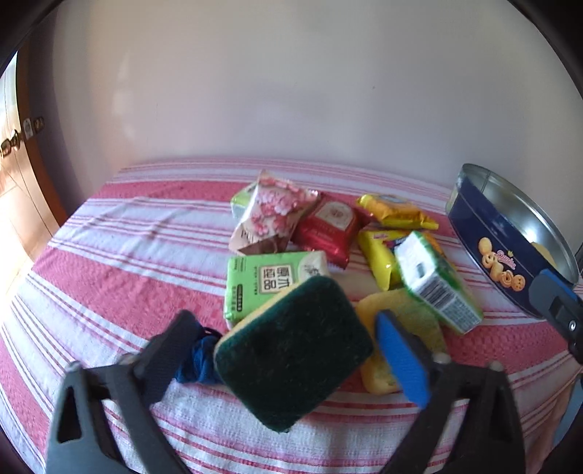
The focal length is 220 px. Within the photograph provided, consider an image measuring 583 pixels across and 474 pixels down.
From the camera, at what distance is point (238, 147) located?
1.132 ft

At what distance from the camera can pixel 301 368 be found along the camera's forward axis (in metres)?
0.085

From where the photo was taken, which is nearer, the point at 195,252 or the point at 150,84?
the point at 195,252

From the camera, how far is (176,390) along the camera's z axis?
4.15 inches

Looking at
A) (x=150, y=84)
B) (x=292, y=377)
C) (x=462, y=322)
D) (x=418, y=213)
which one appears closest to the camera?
(x=292, y=377)

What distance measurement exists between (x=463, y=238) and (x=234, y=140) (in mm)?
367

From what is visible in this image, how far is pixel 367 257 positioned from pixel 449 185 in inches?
11.66

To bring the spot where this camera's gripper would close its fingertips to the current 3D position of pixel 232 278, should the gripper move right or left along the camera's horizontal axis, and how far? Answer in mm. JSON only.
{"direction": "left", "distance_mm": 34}

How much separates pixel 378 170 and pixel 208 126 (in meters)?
0.298

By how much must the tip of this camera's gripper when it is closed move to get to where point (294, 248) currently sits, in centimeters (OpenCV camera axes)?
(0.8, -3.6, 5.7)

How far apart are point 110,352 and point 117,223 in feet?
0.571

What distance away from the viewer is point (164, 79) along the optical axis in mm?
257

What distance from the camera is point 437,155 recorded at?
29.1cm

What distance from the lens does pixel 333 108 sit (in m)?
0.280

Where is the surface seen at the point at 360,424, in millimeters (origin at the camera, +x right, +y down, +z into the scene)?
(43, 101, 94)

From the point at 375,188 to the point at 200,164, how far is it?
0.275 metres

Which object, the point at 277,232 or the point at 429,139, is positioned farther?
the point at 429,139

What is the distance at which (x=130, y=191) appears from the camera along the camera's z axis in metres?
0.280

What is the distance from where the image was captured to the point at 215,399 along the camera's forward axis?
0.105 metres

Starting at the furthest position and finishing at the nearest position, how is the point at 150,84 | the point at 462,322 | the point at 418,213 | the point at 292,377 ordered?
the point at 150,84
the point at 418,213
the point at 462,322
the point at 292,377

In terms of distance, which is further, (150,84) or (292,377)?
(150,84)

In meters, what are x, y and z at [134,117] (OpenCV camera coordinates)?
(-0.297, -0.260, 0.305)

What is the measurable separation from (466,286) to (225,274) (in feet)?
0.595

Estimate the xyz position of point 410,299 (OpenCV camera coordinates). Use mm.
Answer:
(84, 33, 131)

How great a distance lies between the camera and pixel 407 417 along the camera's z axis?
9.3 cm

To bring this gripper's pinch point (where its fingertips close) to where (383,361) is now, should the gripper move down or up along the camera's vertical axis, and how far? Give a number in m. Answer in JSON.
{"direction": "down", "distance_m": 0.026}

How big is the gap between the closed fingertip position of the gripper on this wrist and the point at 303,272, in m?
0.025
